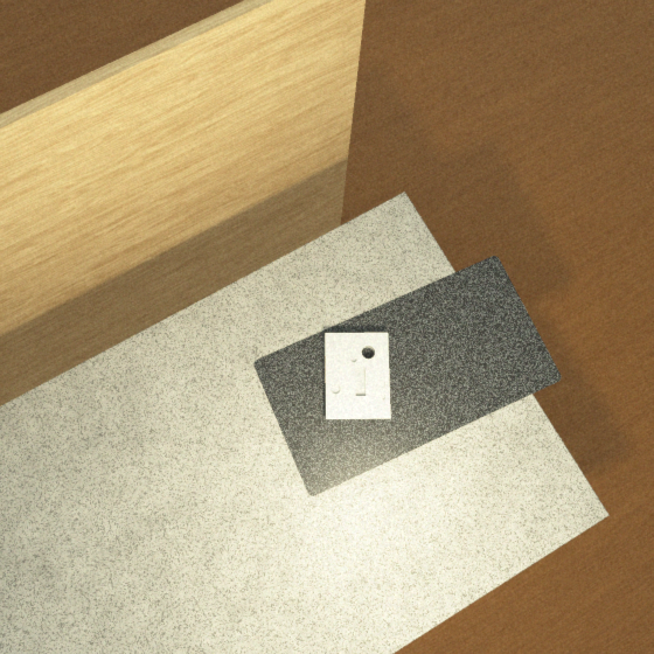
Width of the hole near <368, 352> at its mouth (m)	0.026
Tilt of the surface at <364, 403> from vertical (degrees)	90
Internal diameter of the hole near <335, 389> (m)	0.018
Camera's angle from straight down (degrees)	11
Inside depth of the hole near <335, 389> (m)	0.008
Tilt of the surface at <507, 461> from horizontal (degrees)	0
